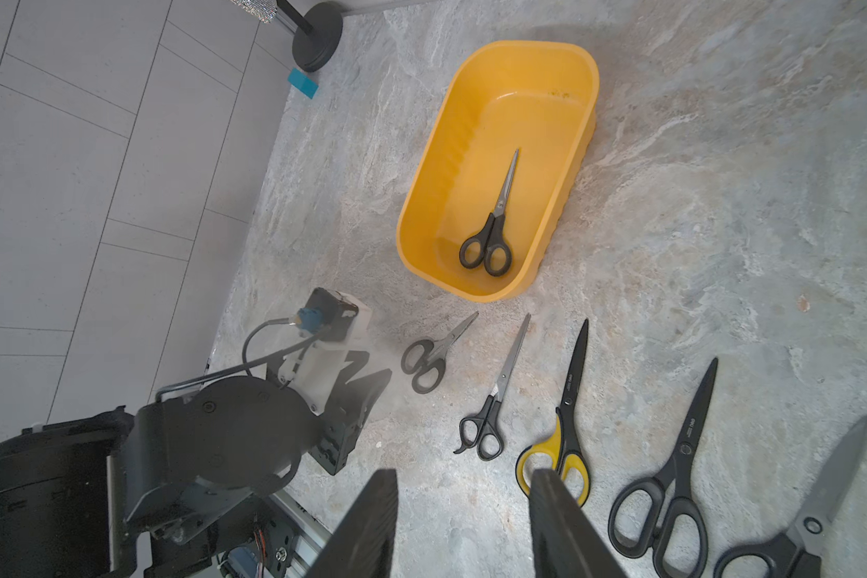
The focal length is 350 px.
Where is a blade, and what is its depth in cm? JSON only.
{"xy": [517, 343], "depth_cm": 38.6}
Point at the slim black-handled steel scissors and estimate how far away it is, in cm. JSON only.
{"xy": [676, 472], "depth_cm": 29.5}
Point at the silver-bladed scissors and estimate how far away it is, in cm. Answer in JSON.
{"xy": [431, 360], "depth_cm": 43.7}
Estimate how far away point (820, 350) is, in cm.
27.0
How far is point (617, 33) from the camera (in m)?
0.385
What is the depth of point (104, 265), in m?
0.588
